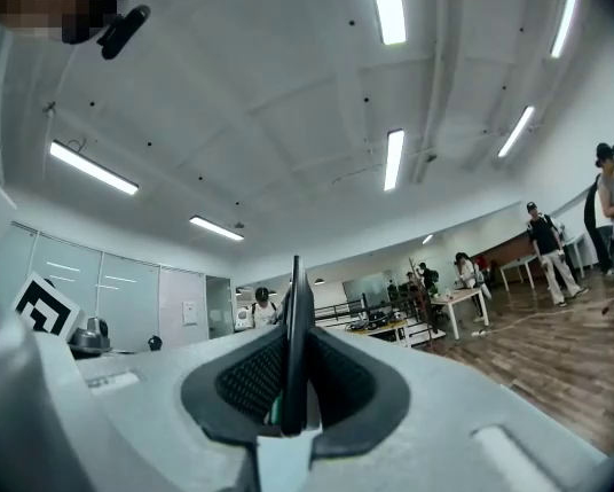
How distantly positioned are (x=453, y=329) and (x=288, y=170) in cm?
462.8

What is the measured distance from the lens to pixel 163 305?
2477 mm

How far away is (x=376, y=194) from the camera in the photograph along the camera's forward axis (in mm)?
3884

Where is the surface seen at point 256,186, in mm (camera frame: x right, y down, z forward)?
(-1015, -1187, 3240)

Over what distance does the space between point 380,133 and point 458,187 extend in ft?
8.496

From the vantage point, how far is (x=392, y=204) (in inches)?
146.38

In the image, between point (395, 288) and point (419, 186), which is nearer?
point (419, 186)

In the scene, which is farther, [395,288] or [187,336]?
[395,288]

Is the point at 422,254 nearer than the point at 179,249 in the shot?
No

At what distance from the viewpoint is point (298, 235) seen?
4.245 metres

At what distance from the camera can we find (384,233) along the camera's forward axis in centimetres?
362.9

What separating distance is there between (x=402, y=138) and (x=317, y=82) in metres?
1.258

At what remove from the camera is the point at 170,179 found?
244.8 centimetres

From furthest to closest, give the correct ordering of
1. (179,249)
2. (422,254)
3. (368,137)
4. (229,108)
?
(422,254) → (179,249) → (368,137) → (229,108)

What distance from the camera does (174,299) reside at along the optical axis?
273.6 centimetres

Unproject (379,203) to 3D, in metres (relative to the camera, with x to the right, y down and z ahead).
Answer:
(1.709, -0.984, 3.813)

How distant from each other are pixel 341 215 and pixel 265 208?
1.823 metres

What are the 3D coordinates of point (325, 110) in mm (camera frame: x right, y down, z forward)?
(279, -1907, 2046)

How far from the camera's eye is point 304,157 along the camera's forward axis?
9.228 ft

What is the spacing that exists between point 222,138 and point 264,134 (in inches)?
24.70

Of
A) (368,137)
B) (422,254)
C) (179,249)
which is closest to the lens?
(368,137)

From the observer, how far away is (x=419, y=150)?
9.032 ft

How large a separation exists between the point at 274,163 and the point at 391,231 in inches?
109.80
